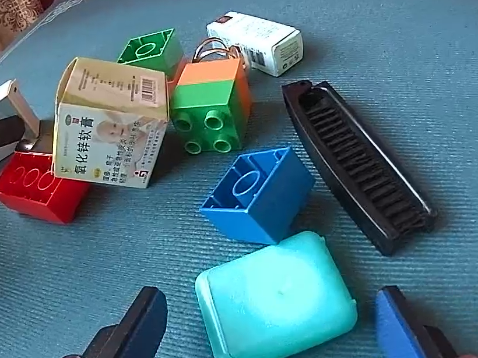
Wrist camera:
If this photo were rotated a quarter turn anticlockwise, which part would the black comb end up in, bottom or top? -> top
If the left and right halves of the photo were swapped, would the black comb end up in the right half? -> no
